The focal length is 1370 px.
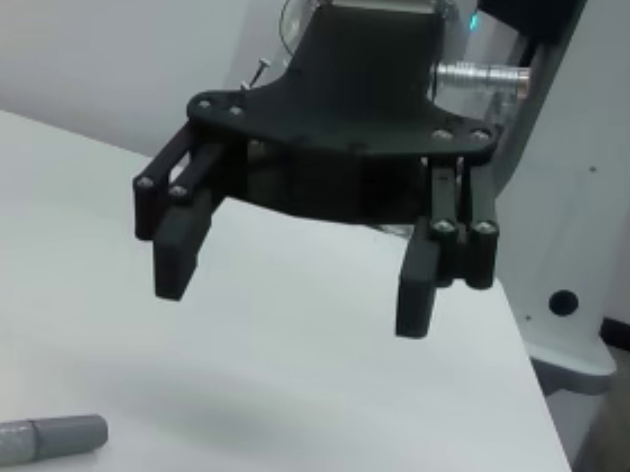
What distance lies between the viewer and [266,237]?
78.5cm

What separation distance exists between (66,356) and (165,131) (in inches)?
12.86

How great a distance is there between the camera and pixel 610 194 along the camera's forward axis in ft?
7.191

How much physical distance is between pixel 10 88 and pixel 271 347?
0.309 meters

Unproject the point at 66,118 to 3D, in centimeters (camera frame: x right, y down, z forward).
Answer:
(-15.8, -7.6, 86.6)

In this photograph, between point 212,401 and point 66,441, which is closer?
point 66,441

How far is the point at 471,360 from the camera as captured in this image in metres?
0.717

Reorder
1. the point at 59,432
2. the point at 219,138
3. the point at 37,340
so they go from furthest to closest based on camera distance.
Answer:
the point at 37,340, the point at 59,432, the point at 219,138

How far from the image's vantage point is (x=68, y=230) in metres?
0.694

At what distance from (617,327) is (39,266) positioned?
2515 millimetres

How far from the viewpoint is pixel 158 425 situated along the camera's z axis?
1.777 ft

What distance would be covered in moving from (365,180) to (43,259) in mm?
271

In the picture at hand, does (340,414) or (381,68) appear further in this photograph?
(340,414)

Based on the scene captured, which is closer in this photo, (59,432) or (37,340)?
(59,432)

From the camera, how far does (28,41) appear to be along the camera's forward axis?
847 millimetres

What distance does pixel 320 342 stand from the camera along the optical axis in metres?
0.672

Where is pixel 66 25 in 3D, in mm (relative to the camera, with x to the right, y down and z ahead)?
(-155, -132, 845)

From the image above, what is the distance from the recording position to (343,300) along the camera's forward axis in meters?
0.733

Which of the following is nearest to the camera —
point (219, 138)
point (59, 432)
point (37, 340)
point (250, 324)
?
point (219, 138)

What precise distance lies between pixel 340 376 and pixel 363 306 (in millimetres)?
97

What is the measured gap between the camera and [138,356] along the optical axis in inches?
23.30

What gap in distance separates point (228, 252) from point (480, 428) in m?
0.174

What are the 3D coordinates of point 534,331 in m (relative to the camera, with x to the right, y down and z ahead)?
(0.346, 0.152, 2.267)
